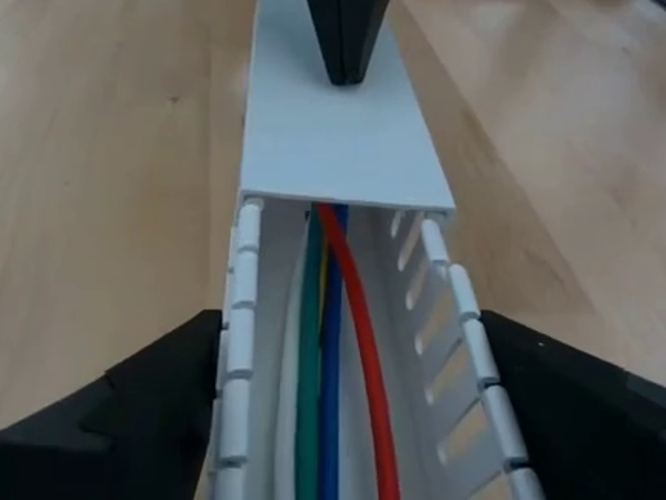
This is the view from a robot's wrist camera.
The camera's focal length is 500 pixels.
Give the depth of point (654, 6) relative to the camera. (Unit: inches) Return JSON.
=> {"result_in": 17}
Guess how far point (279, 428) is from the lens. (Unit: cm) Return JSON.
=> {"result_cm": 12}
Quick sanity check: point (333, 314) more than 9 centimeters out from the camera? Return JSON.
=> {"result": true}
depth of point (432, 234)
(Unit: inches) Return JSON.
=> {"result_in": 5}
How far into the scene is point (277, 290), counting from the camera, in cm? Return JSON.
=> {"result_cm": 15}
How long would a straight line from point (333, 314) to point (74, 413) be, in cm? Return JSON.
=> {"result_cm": 8}
